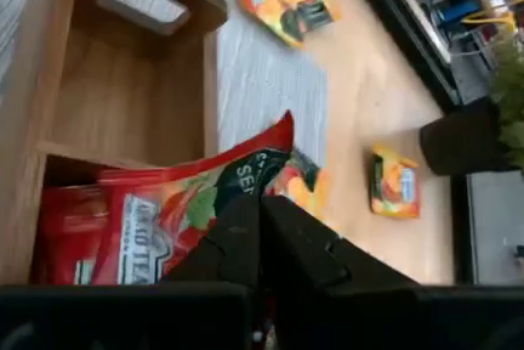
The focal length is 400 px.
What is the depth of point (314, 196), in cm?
28.3
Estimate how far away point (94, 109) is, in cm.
18.8
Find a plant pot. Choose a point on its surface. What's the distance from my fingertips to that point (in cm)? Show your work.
Where the fingertips would meet: pixel (259, 204), depth ≈ 10.9 cm
Plant pot: pixel (463, 150), depth ≈ 42.6 cm
Forward = object depth − fingertip depth = 42.6 − 10.9 = 31.7 cm
Right of the fingertips ≈ 25.3 cm
Down from the fingertips ≈ -0.4 cm
Distance = √(forward² + right² + down²) = √(31.7² + 25.3² + (-0.4)²) = 40.6 cm
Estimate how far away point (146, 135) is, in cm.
20.2
